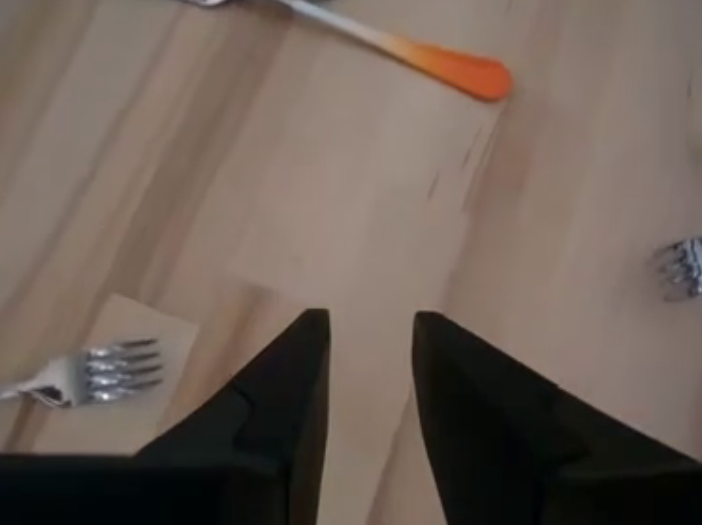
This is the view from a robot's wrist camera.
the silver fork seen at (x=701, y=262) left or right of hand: Right.
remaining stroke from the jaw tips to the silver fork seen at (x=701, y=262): 0.168m.
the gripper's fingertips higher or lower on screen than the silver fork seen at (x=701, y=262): Lower.
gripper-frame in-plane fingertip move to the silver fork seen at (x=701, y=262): 0.166m right, 0.052m down.
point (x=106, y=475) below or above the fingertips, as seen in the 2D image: Below.
